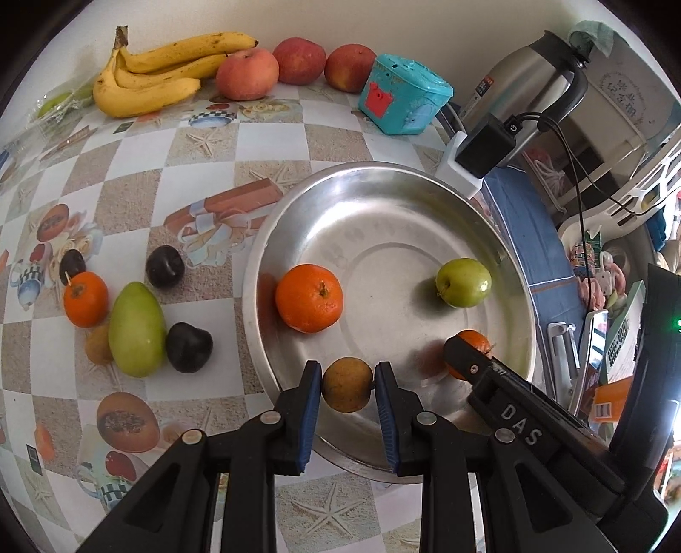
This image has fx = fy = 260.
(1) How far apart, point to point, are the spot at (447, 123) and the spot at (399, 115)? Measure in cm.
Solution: 16.5 centimeters
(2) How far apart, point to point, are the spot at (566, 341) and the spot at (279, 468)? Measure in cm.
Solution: 34.0 centimeters
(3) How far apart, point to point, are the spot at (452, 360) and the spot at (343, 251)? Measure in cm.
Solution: 10.7 centimeters
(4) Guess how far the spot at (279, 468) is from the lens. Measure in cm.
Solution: 6.3 centimeters
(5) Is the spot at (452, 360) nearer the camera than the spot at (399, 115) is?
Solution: yes
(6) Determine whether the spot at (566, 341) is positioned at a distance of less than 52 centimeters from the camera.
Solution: yes
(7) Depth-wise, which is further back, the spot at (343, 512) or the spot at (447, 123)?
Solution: the spot at (447, 123)
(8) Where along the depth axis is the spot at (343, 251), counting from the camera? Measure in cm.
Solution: 19.0 centimeters
